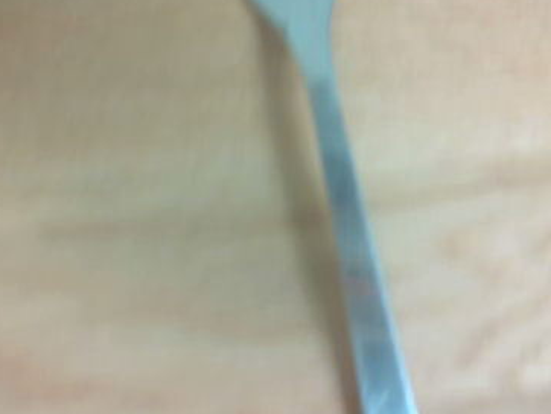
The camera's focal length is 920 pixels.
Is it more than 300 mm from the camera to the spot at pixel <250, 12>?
No.
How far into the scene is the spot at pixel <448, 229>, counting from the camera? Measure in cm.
Roughly 20.8 cm.
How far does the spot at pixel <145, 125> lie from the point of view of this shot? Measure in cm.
Roughly 20.6 cm.
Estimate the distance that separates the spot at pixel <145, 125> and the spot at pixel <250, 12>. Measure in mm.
Roughly 35 mm.
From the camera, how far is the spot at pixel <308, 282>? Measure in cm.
Roughly 20.7 cm.
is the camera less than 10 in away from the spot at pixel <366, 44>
Yes.
